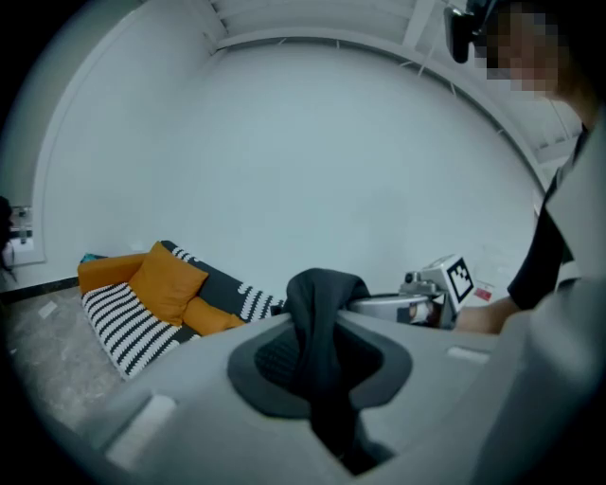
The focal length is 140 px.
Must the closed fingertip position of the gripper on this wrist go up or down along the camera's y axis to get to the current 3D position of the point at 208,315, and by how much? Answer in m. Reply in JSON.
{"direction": "down", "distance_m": 0.404}

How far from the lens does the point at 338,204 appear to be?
2.935 ft

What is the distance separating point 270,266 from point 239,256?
0.786ft

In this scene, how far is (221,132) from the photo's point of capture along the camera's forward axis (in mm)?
928

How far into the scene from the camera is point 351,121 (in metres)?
0.86

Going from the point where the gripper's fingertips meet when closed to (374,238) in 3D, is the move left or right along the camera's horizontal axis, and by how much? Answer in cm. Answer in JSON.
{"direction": "right", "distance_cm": 44.5}

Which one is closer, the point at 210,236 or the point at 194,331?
the point at 194,331

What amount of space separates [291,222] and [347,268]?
477 mm

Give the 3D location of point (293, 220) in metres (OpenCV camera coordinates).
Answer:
(-0.085, -0.150, 0.916)

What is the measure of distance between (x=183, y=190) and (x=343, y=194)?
1.30 meters

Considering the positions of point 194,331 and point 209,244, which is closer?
point 194,331

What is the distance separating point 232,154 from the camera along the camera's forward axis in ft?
3.05

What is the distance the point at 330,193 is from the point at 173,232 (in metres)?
1.33

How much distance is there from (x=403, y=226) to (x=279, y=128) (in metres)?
1.15

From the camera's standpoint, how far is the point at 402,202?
866mm

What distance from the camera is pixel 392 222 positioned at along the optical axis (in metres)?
0.88

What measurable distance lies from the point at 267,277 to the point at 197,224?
0.70 m

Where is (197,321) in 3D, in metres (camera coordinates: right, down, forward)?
(-0.689, 0.497, 0.711)

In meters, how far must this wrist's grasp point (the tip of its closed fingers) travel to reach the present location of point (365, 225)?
0.89

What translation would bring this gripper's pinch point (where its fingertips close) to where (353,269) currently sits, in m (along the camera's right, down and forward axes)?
(0.307, 0.120, 0.802)

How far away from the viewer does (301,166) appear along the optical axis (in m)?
0.90

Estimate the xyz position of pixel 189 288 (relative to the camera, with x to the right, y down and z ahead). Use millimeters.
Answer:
(-784, 305, 785)

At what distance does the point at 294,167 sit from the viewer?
0.90 m

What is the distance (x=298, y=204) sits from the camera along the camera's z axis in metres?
0.91
